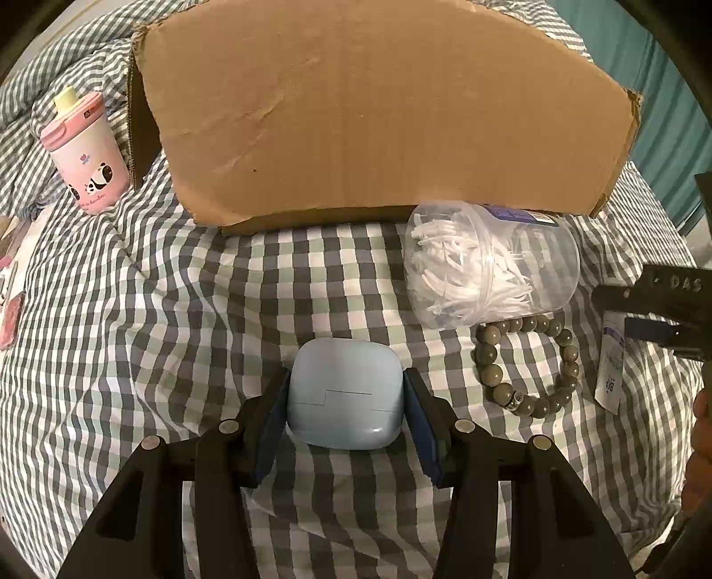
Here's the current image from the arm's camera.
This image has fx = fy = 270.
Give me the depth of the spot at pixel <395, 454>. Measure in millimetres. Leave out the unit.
115
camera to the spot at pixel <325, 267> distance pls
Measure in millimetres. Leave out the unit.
158
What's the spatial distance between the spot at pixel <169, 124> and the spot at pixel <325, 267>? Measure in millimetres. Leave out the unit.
116
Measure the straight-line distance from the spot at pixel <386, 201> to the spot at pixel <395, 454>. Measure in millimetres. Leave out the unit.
128
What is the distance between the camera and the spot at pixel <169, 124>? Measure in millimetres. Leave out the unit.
80
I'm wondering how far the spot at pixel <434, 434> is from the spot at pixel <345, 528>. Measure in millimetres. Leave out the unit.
69
